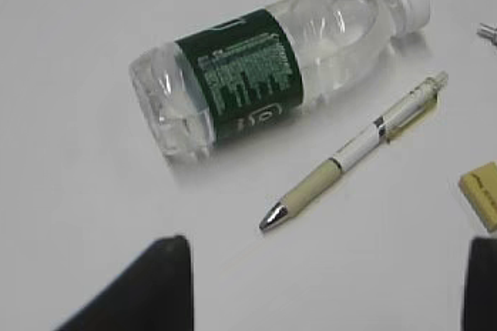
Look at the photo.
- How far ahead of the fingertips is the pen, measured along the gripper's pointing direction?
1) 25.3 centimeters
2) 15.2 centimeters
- 1
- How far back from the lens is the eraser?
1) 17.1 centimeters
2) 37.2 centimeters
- 2
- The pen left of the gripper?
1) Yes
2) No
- 2
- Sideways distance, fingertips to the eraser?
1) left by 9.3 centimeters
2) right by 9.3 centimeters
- 2
